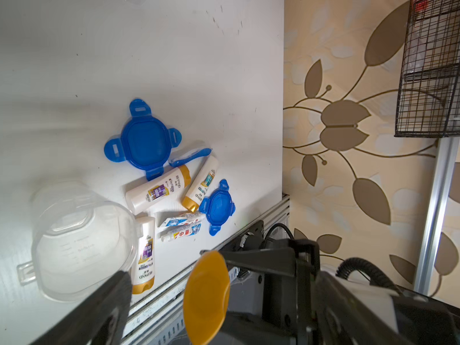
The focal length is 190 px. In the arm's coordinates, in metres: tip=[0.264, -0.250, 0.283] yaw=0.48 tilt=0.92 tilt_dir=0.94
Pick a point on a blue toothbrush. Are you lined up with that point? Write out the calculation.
Blue toothbrush: at (189, 157)
Spot straight below the gripper: (78, 197)
Offset right in the image ≈ 0.181 m
Offset up in the image ≈ 0.047 m
Image right, in the arm's axes = (cos(yaw), sin(yaw)) = (cos(0.48), sin(0.48)) = (0.887, 0.462)
Image up, in the arm's axes = (-sin(yaw), cos(yaw)) = (-0.462, 0.887)
Move = offset right × image right + offset up × image up = 0.181 × (0.887, 0.462) + 0.047 × (-0.462, 0.887) = (0.139, 0.125) m
Goal = tip + move = (0.264, -0.250) + (0.139, 0.125) = (0.403, -0.125) m
Length of the move = √(0.139² + 0.125²) = 0.187 m
Lined up (within 0.02 m)? 0.187 ≥ 0.02, so no
